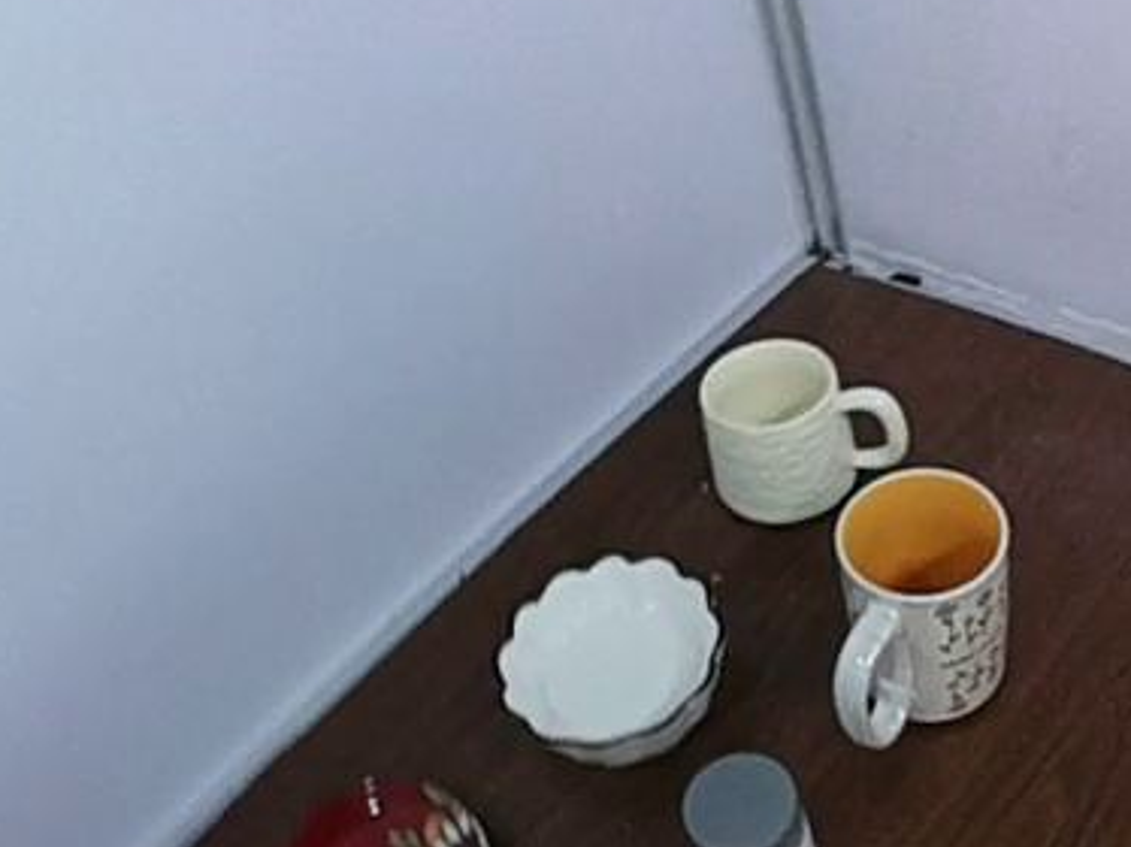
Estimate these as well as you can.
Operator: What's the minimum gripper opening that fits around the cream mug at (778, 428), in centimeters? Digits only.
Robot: 13.0
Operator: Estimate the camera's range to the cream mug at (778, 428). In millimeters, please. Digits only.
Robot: 624
